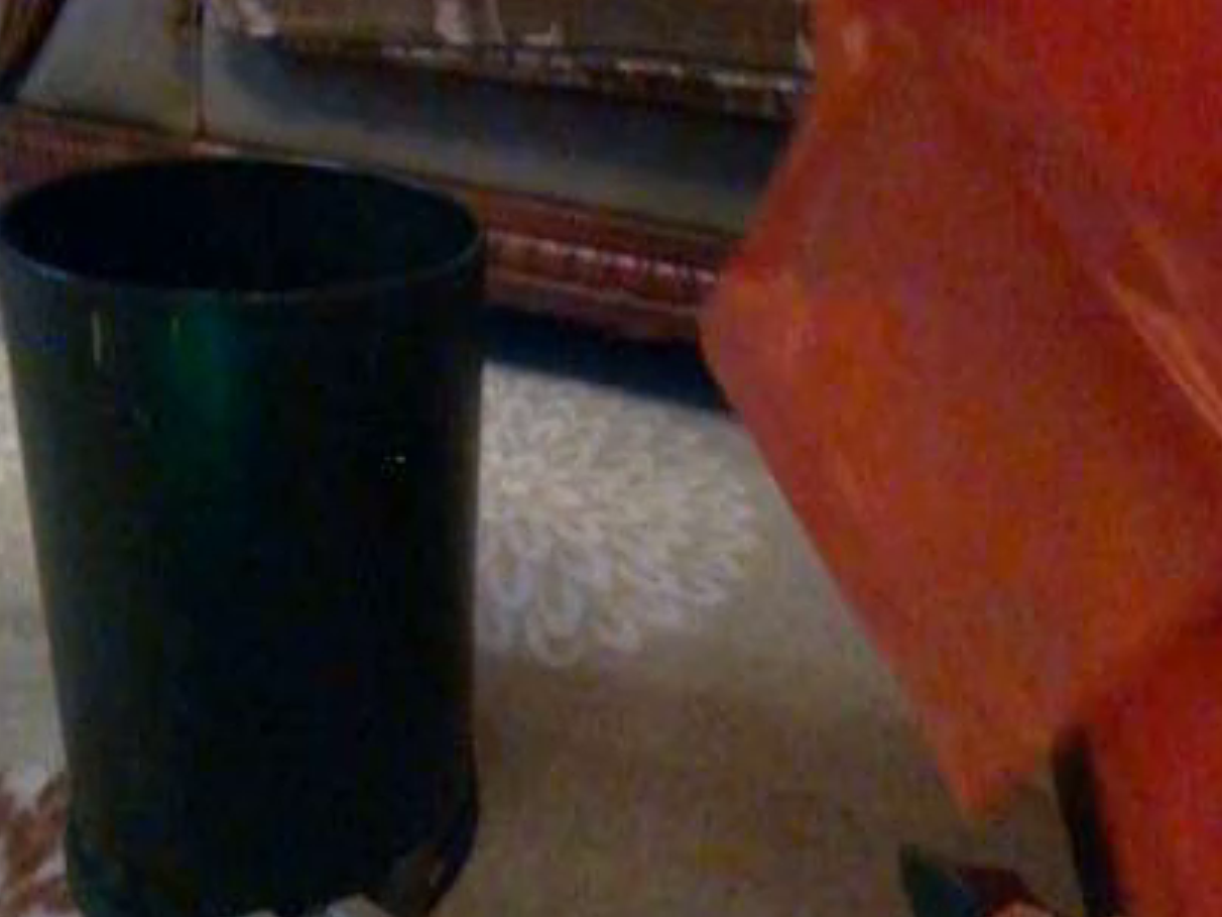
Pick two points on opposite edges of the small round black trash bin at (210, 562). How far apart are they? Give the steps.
Actual size: about 19.4 cm
Edges: (40, 583), (473, 531)
Size in pixels = sqrt((473 - 40)^2 + (583 - 531)^2) = 436 px
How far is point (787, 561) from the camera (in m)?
0.847
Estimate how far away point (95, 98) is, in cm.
102.8
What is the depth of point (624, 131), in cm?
94.3
